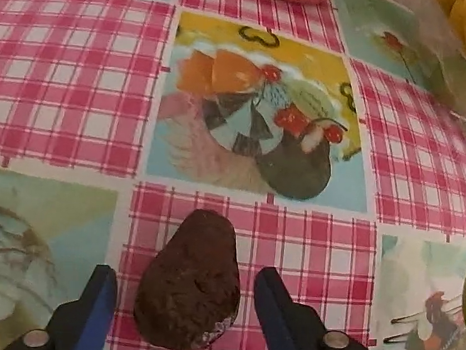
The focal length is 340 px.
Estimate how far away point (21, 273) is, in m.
0.127
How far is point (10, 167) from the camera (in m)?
0.142
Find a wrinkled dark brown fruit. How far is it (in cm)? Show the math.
Pixel: (190, 292)
Opposite edges: (146, 269), (239, 292)
Size in the image = √((239 - 146)² + (292 - 269)²) = 96 px
Physical size ≈ 3.3 cm
Depth = focal length × physical size / size in the image = 340 × 3.3 / 96 = 11.7 cm
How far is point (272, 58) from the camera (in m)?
0.191
